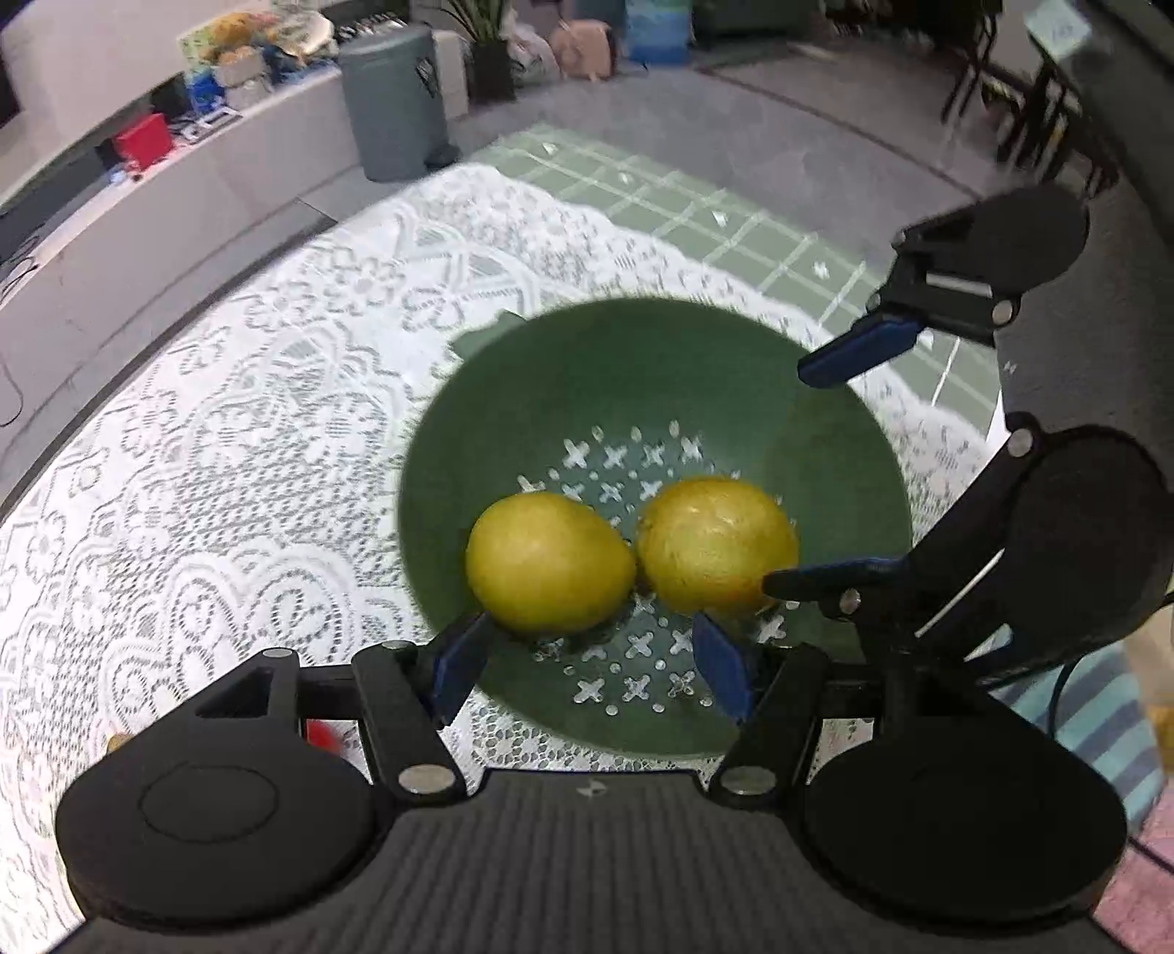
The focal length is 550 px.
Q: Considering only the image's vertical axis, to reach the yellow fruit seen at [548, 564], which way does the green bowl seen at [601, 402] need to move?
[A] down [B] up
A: [A]
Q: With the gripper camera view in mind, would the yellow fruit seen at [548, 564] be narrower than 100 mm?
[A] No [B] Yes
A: [B]
